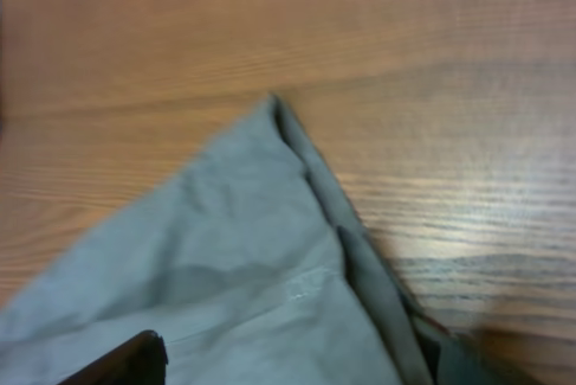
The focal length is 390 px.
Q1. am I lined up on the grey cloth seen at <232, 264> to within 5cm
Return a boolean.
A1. False

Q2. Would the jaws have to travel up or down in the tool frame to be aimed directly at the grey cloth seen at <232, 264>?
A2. Down

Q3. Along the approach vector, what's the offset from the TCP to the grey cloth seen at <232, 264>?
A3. Roughly 13.8cm

